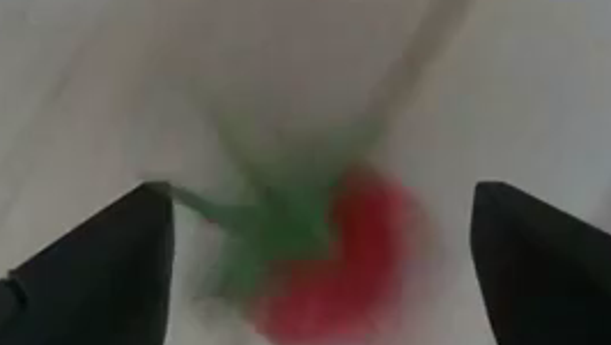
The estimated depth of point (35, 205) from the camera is 13 cm.
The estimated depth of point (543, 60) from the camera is 13 cm.
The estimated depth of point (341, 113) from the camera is 13 cm.
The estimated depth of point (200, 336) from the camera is 14 cm.
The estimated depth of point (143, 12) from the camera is 12 cm.
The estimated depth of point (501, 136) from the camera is 13 cm.
